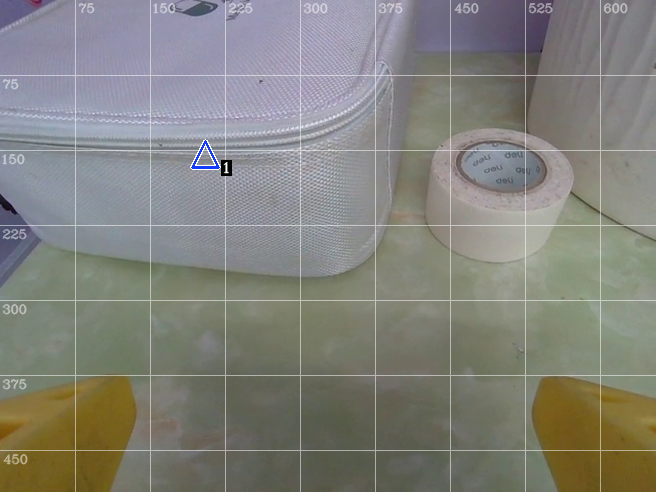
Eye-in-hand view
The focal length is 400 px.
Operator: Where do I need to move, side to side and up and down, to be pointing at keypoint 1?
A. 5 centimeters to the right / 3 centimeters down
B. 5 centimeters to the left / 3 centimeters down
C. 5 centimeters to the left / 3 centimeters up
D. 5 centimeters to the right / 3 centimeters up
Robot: C. 5 centimeters to the left / 3 centimeters up
